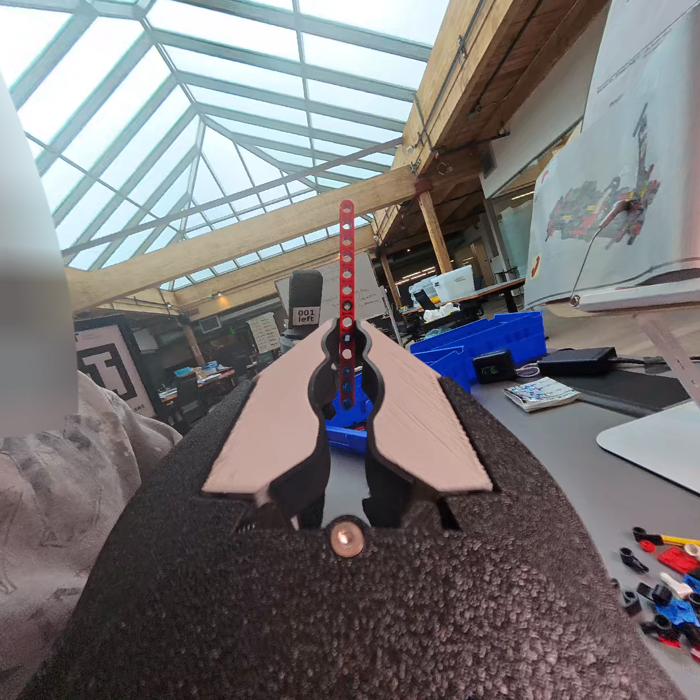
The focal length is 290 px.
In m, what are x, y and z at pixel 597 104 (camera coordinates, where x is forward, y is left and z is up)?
(0.324, -0.272, 0.271)

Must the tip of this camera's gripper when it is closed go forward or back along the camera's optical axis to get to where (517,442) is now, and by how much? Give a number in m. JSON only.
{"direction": "back", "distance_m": 0.078}

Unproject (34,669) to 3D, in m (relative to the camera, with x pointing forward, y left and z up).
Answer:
(0.206, 0.221, -0.223)

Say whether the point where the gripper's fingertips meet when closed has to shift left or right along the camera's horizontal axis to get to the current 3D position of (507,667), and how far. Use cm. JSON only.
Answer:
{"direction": "right", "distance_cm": 2.1}

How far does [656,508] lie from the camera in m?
0.235

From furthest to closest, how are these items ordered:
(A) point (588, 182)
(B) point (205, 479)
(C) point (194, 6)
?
1. (C) point (194, 6)
2. (A) point (588, 182)
3. (B) point (205, 479)

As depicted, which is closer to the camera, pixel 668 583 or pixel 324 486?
pixel 324 486

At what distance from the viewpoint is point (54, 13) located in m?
3.427

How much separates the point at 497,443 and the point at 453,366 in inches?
20.74

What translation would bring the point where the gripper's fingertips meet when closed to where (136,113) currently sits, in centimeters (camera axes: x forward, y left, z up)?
(450.0, 338.1, 373.7)

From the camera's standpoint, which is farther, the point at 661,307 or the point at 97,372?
the point at 97,372

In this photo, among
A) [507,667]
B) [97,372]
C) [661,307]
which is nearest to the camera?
[507,667]

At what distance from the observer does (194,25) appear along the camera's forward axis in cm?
410.4

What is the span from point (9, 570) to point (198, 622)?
0.320 m

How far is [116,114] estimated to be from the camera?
4488mm

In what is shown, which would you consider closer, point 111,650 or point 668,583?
point 111,650

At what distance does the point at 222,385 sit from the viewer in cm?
472.7

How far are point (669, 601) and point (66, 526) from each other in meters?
0.455

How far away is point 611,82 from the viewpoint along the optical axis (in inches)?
12.17

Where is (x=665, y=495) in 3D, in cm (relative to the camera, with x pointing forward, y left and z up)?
(24.2, -26.0, -12.0)

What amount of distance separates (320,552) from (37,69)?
6.358 meters

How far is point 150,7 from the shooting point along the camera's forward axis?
12.726ft

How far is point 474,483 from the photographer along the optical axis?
0.213 feet

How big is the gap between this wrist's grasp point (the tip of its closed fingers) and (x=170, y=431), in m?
0.454

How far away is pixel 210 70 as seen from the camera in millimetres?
4633

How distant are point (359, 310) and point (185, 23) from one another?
498.9 centimetres

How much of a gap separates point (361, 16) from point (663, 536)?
583.9 cm
